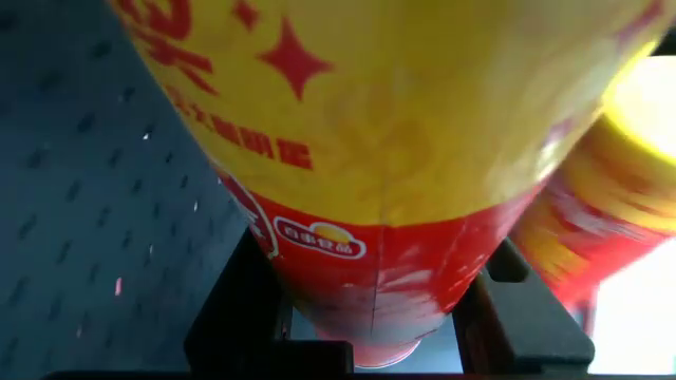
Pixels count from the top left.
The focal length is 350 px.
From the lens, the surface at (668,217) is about 5.7 in away.
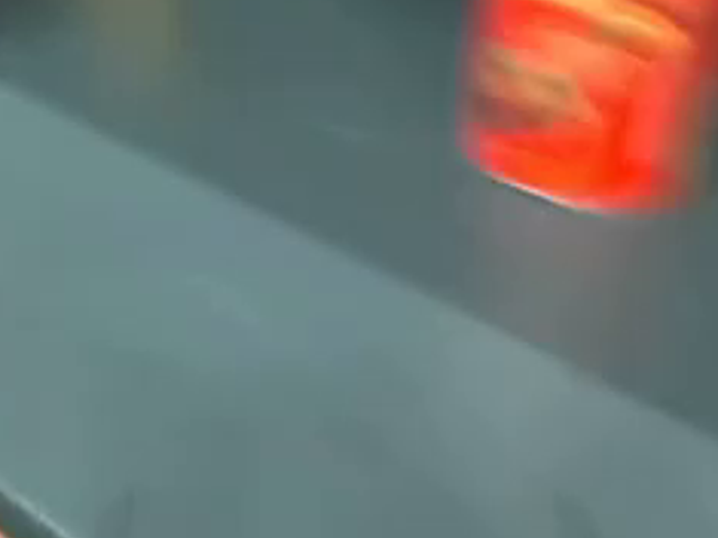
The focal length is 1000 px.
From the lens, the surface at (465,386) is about 11.6 in away.
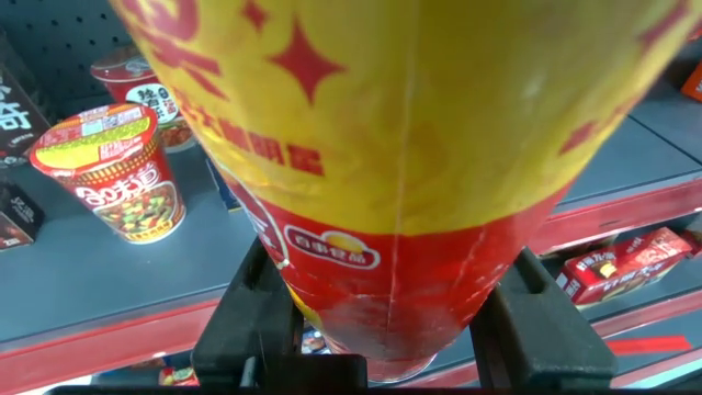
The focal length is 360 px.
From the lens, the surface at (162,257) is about 12.9 in away.
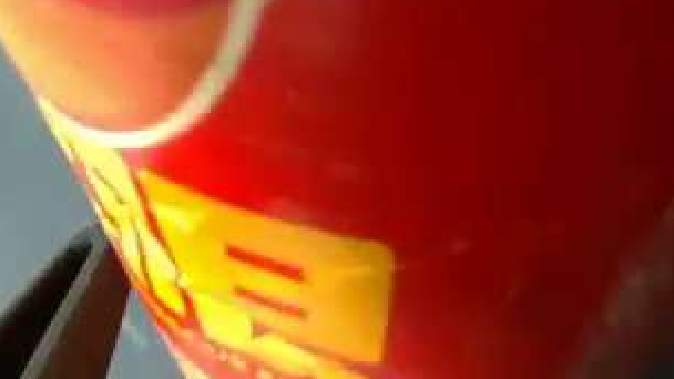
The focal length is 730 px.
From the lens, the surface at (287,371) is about 2.8 in away.
